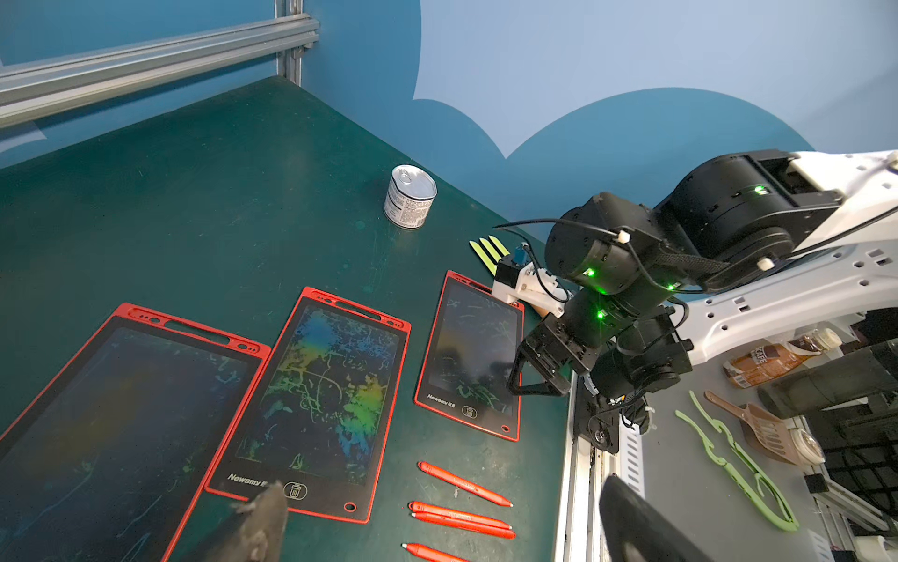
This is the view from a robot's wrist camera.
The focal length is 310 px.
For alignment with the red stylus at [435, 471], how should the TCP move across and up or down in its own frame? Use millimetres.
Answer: 9 left, then 212 down
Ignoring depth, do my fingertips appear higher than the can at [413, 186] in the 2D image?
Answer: no
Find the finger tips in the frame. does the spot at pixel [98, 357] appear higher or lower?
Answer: higher
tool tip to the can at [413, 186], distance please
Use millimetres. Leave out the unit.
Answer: 448
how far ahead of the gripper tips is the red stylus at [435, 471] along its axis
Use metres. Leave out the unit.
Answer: 0.164
